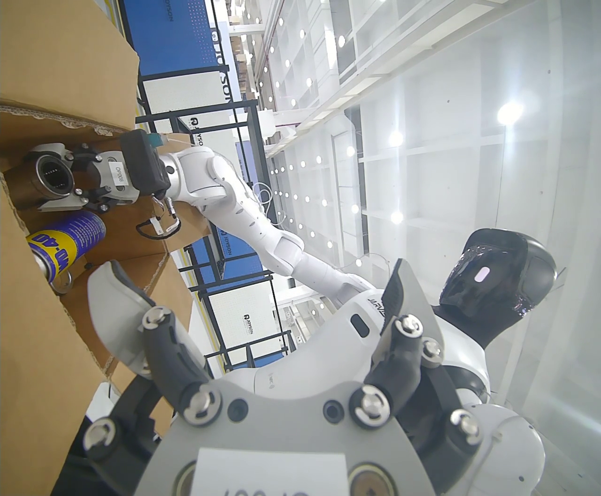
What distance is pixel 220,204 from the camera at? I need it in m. Around 0.452 m
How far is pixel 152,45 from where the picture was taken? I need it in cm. Around 232.5 cm
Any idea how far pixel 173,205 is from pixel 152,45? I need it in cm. Around 319.2 cm
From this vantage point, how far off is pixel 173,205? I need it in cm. Around 42.6 cm
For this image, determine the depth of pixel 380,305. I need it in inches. Around 18.4 in
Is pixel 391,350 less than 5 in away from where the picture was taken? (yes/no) Yes
